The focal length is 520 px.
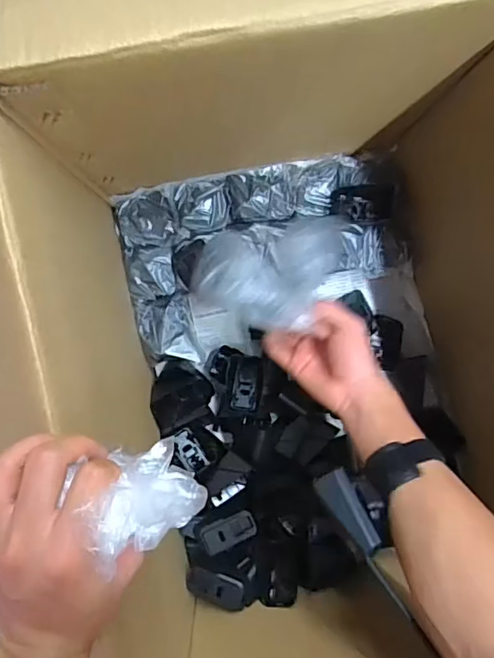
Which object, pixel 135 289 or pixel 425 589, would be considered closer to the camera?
pixel 425 589

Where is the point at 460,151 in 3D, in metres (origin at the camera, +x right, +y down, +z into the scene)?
(0.204, -0.169, 0.498)

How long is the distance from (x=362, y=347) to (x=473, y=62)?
25.1 cm

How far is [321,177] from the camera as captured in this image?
24.41 inches

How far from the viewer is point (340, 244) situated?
0.631 metres

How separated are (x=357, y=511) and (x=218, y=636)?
0.895 feet

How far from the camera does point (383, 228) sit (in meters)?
0.636

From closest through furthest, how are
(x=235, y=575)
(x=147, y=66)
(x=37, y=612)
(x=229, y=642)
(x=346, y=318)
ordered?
(x=37, y=612)
(x=147, y=66)
(x=346, y=318)
(x=229, y=642)
(x=235, y=575)

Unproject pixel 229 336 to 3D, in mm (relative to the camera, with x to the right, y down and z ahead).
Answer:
(-24, 10, 692)

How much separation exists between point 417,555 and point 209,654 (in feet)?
0.971

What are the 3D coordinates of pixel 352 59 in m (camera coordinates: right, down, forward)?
(0.080, -0.203, 0.394)

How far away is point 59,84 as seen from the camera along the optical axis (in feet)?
1.134

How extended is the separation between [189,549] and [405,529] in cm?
36.6

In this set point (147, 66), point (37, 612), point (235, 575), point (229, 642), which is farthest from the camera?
point (235, 575)

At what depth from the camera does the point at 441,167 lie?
21.34 inches

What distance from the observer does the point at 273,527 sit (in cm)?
64.6

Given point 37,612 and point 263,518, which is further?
point 263,518

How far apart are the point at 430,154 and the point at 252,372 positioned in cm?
32.6

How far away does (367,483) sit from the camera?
1.453 ft

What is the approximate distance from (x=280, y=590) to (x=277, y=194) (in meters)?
0.474

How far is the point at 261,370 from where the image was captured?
663 mm

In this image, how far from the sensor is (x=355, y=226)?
2.074ft

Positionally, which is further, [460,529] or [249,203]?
[249,203]
